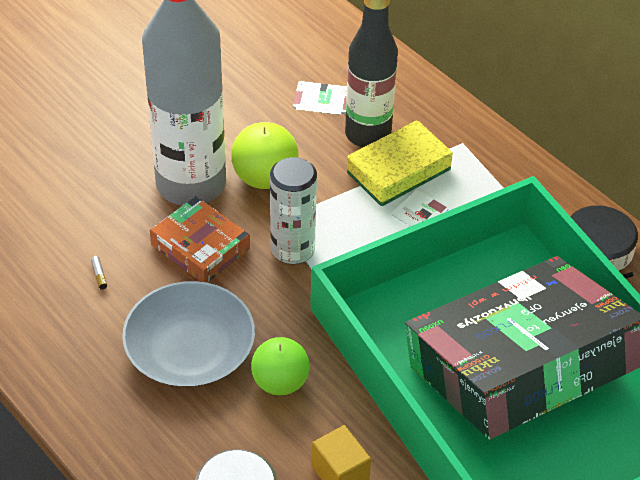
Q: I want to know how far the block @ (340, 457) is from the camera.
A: approx. 1.46 meters
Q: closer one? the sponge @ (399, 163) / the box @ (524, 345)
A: the box
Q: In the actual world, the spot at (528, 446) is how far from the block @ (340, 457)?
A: approx. 0.21 meters
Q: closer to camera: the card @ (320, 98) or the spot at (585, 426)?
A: the spot at (585, 426)
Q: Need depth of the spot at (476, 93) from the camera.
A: approx. 2.40 meters
